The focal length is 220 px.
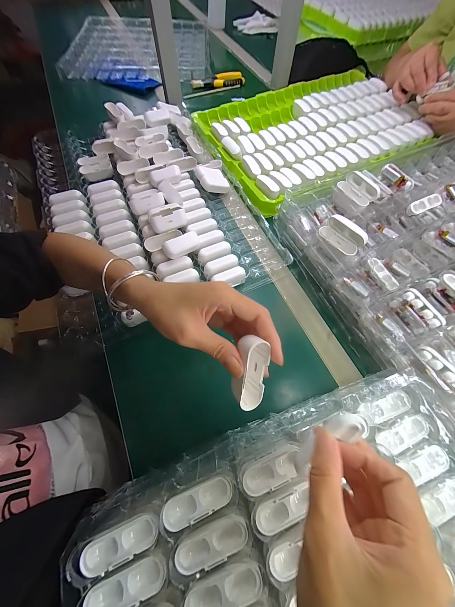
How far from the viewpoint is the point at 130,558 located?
0.630 ft

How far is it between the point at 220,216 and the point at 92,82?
704mm

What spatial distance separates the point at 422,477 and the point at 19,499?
0.402 metres

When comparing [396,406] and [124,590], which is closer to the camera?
[124,590]

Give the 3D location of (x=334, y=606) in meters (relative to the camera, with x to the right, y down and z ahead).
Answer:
(0.053, 0.149, 0.110)

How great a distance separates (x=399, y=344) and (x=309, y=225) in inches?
8.96

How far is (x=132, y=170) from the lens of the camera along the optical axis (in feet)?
1.533

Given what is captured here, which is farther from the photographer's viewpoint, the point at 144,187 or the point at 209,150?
the point at 209,150

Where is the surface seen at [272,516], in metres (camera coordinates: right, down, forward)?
(0.042, 0.199, 0.209)

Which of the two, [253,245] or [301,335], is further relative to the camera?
[253,245]

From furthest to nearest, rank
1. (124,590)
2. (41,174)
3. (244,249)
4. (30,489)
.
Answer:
(41,174) → (244,249) → (30,489) → (124,590)

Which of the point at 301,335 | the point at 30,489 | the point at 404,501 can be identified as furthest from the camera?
the point at 301,335

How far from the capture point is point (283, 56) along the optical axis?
60.5 centimetres

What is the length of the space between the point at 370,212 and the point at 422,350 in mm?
255

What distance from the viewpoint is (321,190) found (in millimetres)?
413

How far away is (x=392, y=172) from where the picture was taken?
1.274ft

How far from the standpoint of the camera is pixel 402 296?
32.4cm

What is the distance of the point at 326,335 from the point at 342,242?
0.488 feet

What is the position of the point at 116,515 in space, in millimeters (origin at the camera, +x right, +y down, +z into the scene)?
(-105, 200, 212)

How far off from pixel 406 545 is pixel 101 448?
38.9 cm

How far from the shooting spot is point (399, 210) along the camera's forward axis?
41.7 cm

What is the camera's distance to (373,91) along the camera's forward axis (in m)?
0.606

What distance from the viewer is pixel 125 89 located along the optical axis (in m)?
0.691
